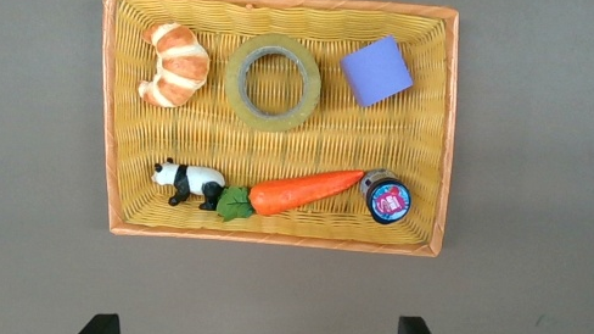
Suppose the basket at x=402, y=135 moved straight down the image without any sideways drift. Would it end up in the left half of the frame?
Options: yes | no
no
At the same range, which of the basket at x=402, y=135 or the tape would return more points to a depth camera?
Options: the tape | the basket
the basket
